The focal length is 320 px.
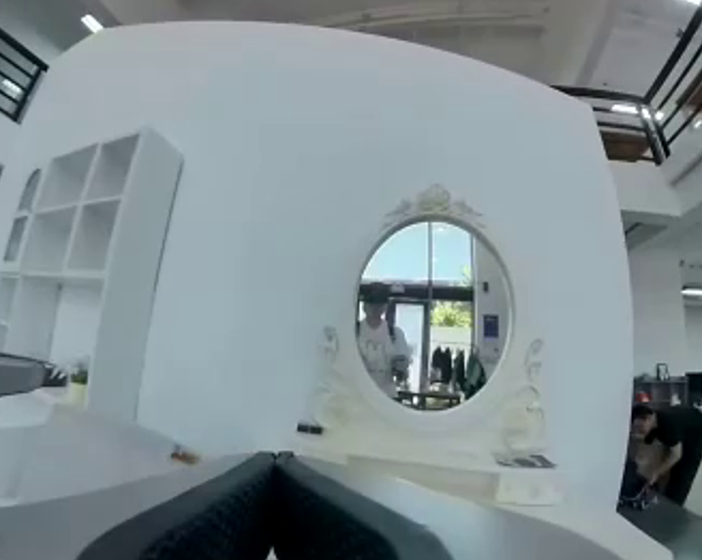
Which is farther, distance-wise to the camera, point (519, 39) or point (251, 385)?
point (519, 39)

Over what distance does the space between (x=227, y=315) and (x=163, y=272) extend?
36.9 cm

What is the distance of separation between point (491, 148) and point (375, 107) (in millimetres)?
439

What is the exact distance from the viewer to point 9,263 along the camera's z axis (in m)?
1.030

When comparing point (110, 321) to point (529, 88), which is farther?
point (529, 88)

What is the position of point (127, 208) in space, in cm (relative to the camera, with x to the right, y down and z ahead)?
(-79.4, -27.1, 97.1)

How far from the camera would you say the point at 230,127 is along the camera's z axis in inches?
49.94

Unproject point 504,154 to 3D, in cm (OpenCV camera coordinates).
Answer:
(52.1, -41.1, 104.1)

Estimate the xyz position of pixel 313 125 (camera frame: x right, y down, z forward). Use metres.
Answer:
(-0.127, -0.604, 1.187)

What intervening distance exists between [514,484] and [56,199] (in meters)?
2.066

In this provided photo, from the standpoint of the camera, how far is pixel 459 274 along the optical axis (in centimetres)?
97.1

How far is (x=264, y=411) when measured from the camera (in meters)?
0.948

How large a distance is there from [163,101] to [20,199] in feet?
3.178

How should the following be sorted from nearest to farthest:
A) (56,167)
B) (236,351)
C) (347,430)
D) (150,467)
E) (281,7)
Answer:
(150,467)
(347,430)
(236,351)
(56,167)
(281,7)

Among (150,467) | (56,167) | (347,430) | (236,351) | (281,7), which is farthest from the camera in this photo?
(281,7)

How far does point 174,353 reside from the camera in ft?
3.445

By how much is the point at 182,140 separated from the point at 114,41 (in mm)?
1720

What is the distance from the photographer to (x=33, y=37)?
215.8 centimetres

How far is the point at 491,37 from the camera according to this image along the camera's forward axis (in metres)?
4.548

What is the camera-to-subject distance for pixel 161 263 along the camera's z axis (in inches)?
45.48

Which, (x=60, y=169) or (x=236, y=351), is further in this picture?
(x=60, y=169)

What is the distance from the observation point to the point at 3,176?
1682 millimetres

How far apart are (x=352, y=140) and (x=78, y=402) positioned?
1.388m
